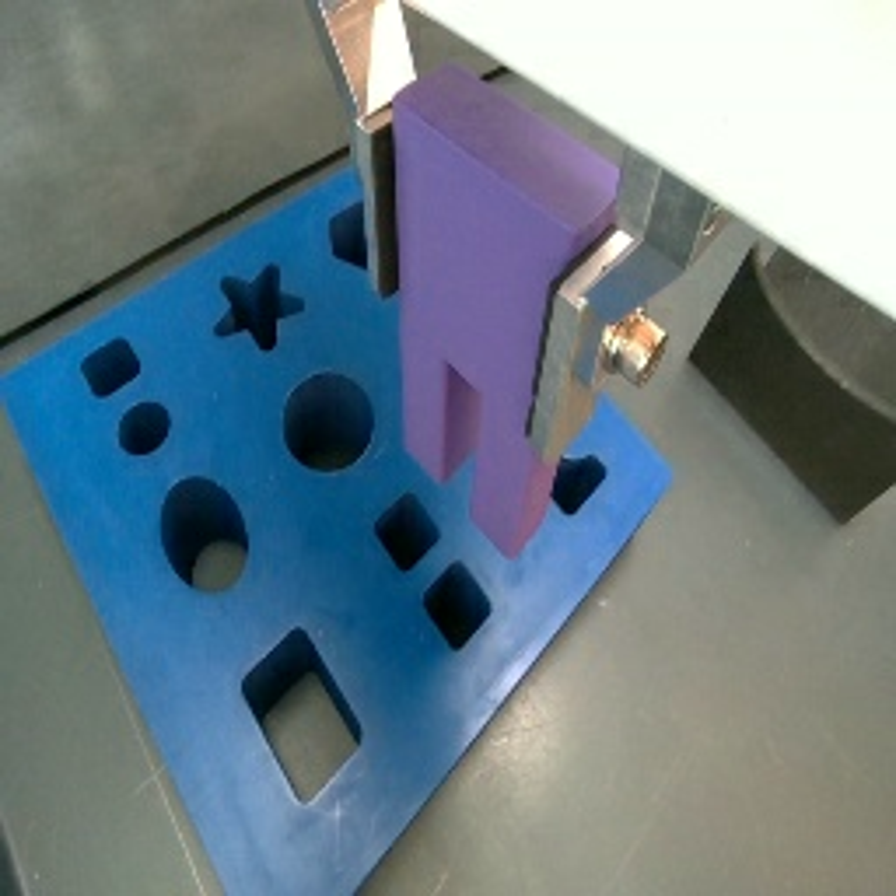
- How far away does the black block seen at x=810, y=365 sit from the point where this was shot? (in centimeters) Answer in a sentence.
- The black block seen at x=810, y=365 sits about 31 centimetres away.
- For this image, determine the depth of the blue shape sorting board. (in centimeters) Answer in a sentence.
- Its depth is about 24 centimetres.
